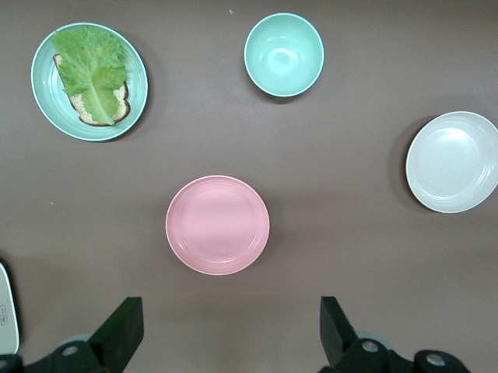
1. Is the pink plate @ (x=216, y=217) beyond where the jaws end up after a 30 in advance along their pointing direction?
No.
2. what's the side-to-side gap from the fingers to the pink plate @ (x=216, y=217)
In the left-right direction, the pink plate @ (x=216, y=217) is displaced from the claw by 59 mm to the left.
